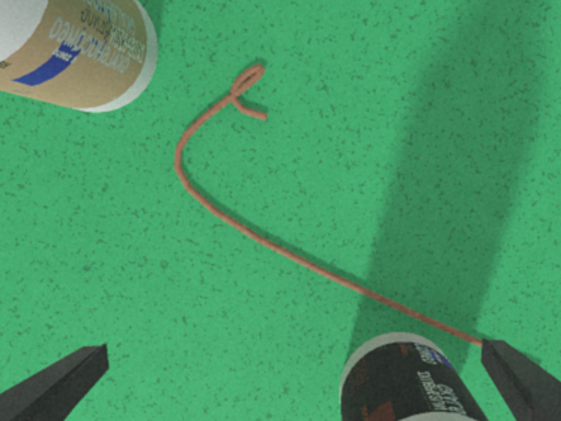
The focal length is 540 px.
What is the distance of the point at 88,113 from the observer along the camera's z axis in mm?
262

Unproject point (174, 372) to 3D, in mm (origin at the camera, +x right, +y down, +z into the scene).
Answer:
(-50, 78, 267)

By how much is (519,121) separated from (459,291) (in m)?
0.086

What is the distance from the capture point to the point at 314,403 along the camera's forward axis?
0.863 ft

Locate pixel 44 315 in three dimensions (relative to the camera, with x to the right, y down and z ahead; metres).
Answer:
(-0.107, 0.049, 0.270)

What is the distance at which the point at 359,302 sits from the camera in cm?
25.8

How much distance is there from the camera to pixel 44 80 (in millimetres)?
191

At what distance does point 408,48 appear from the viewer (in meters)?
0.248

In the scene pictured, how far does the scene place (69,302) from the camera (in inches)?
10.57

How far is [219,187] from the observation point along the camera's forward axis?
259 millimetres

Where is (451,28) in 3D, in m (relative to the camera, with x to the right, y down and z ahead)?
(0.079, -0.084, 0.246)

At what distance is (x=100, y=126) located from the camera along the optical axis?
0.858ft

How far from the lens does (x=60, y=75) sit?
193 mm
